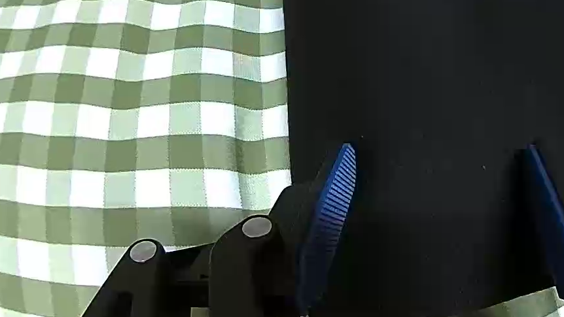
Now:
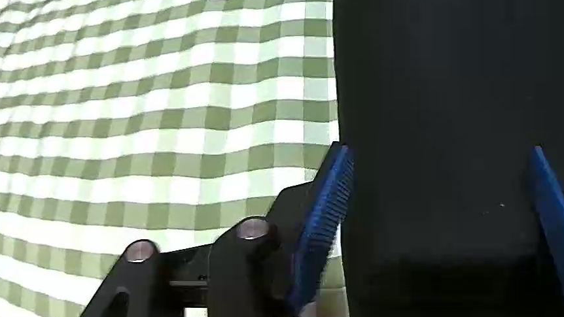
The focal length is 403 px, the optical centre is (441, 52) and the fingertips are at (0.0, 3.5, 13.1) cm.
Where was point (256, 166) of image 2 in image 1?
[179, 99]
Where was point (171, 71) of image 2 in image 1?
out of view
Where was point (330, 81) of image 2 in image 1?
[267, 12]
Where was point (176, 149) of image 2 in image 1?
[85, 71]
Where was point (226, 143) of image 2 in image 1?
[143, 69]
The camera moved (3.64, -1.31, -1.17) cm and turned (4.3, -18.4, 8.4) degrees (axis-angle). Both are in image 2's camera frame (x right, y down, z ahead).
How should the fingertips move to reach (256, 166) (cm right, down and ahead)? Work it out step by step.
In image 1: (179, 99)
Lens distortion: too large to triangulate
Estimated depth ~ 17.9 cm
Right of the camera ~ -9.2 cm
Down from the camera ~ 5.7 cm
From the fingertips = (right, down, depth) - fingertips = (-9.2, 5.7, 17.9) - (0.0, 3.5, 13.1) = (-9.2, 2.2, 4.8) cm
Between the fingers? no
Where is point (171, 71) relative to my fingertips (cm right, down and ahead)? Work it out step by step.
In image 1: out of view, so can't triangulate
Estimated depth ~ 21.2 cm
Right of the camera ~ -17.0 cm
Down from the camera ~ 1.2 cm
From the fingertips = (right, down, depth) - fingertips = (-17.0, 1.2, 21.2) - (0.0, 3.5, 13.1) = (-17.0, -2.3, 8.1) cm
Between the fingers? no
